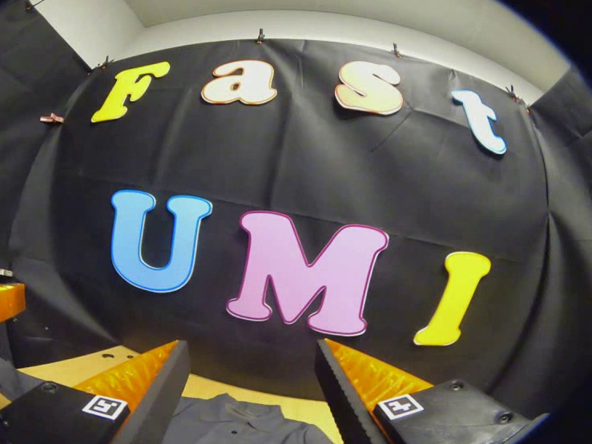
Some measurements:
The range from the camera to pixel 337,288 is 57.8 centimetres.
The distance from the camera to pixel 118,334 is 61.8 centimetres.
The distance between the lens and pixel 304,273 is 58.5 centimetres.
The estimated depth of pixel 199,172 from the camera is 62.3 centimetres.
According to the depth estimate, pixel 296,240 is 59.0 centimetres from the camera.
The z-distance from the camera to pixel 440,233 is 56.9 centimetres.
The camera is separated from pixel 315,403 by 57.9 centimetres.
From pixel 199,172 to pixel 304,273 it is 39.3 centimetres.
